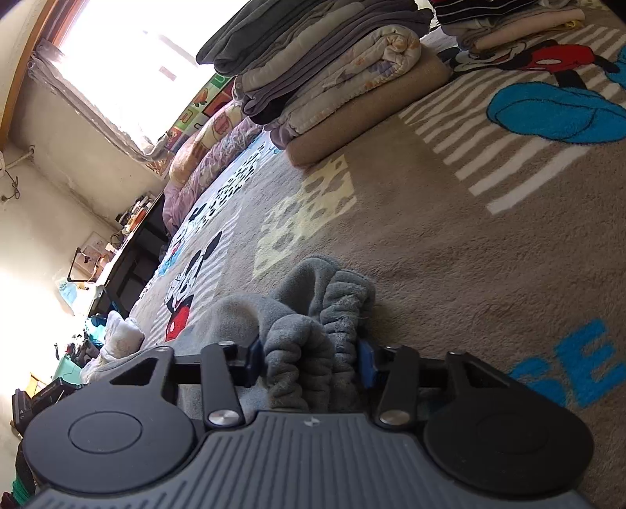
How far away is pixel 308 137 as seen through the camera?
1.158 feet

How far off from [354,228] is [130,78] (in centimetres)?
197.1

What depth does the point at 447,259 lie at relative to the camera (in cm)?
14.3

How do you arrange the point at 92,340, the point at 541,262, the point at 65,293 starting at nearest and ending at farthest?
the point at 541,262 → the point at 92,340 → the point at 65,293

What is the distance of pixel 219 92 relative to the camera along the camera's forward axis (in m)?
1.403

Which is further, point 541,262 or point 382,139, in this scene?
point 382,139

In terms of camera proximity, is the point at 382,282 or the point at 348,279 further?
the point at 382,282

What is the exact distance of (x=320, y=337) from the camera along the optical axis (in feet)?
0.374

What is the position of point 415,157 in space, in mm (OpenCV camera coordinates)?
(89, -89, 220)

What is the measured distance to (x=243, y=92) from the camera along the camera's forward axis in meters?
0.323

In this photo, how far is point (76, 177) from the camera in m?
1.698

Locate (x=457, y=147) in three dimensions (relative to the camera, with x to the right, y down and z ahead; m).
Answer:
(0.111, -0.087, 0.186)

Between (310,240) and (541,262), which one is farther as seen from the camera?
(310,240)

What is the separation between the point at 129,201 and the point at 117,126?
68.5cm

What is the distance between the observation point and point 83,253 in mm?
1623

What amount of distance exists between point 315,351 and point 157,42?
2.014 meters

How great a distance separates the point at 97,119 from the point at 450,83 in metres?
1.955

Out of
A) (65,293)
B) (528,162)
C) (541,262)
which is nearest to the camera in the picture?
(541,262)

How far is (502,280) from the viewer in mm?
111

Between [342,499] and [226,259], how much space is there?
1.295 ft

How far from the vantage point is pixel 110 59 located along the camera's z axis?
1.196m

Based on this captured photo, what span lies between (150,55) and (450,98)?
6.228 ft

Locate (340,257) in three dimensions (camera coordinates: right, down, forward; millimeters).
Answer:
(23, -5, 215)
